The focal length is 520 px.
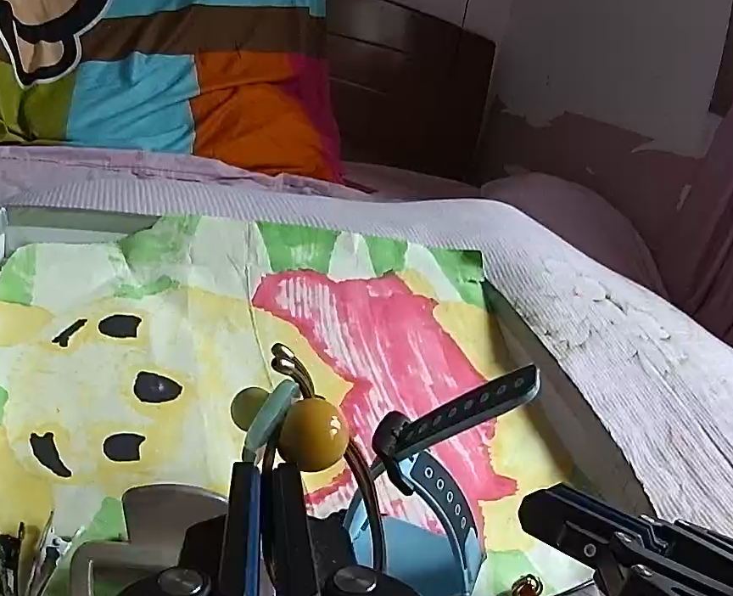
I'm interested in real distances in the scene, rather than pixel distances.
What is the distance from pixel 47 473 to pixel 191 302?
5.46 inches

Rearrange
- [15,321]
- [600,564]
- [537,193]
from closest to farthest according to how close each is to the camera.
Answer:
[600,564] < [15,321] < [537,193]

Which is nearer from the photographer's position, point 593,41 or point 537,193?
point 537,193

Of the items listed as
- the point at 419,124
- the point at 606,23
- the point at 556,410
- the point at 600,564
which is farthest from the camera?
the point at 419,124

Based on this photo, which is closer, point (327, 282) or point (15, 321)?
point (15, 321)

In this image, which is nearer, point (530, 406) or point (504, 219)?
point (530, 406)

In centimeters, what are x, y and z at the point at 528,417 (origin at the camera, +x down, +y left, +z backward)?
(7.4, -10.8, -32.4)

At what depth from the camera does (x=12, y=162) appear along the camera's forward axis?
788 millimetres

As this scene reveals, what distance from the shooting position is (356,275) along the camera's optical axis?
0.352 m

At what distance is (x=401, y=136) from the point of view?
1.649 m

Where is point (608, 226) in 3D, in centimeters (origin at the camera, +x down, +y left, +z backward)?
(-17.5, -57.8, -113.5)

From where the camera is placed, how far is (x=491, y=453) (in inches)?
11.18

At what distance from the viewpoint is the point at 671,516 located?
0.270 metres

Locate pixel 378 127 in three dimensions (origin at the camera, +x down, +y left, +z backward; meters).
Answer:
(-0.540, -0.054, -1.609)

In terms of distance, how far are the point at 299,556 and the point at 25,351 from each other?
19.7 centimetres

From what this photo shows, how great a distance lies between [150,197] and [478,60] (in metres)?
1.587

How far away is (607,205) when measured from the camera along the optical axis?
119.3 cm

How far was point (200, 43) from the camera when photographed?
1.113m

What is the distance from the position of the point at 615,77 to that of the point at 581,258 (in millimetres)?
1050

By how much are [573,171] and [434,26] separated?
0.633m

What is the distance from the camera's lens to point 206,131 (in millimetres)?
1054

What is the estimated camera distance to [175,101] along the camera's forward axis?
103.7 centimetres

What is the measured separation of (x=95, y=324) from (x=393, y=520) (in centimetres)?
17.6
